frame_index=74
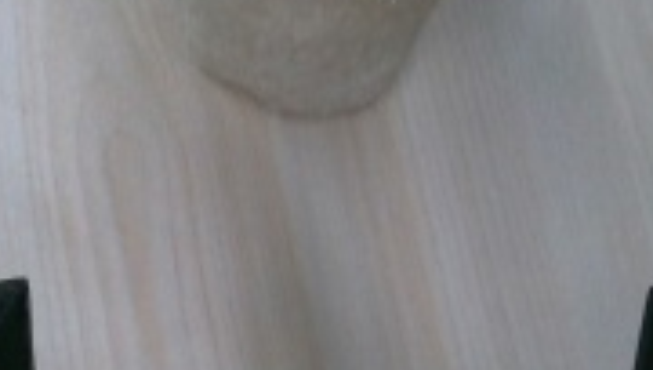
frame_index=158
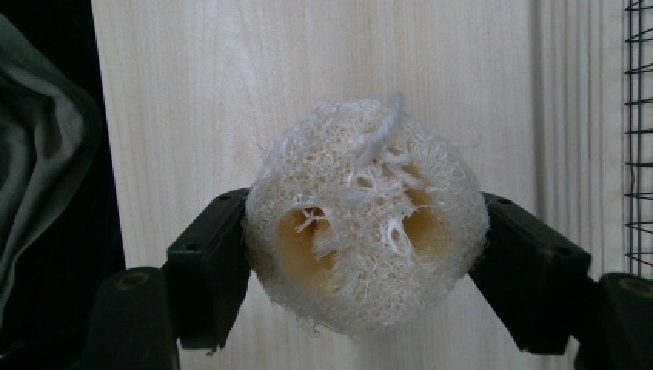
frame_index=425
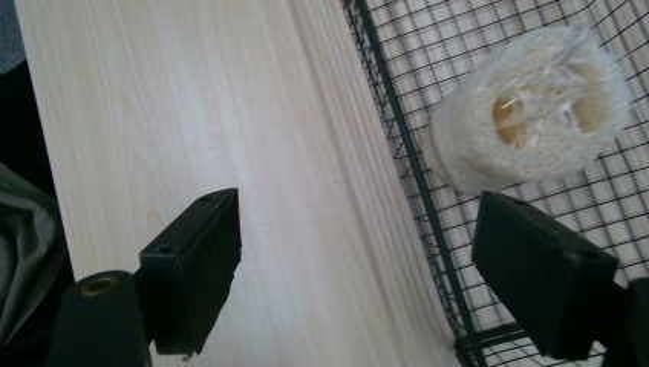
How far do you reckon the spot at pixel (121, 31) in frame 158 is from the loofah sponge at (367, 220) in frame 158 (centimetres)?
16.9
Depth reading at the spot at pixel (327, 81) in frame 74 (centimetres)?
16.5
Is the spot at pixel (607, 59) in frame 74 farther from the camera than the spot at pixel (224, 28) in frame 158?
yes
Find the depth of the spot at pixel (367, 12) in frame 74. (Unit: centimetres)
13.0
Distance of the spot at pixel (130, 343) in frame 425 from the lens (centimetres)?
4.9
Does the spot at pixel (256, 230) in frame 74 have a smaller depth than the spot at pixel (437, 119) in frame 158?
no
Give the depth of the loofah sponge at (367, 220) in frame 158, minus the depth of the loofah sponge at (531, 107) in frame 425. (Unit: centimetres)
-6.6
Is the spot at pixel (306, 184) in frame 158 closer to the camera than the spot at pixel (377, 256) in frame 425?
yes
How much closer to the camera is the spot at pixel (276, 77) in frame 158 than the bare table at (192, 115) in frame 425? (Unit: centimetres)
7.8
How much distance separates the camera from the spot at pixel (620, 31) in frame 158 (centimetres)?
14.4
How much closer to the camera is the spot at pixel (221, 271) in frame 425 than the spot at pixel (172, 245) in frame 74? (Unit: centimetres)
9.8
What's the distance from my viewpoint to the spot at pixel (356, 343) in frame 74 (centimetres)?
18.1
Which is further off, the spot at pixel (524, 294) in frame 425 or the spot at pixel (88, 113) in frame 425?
spot at pixel (88, 113) in frame 425
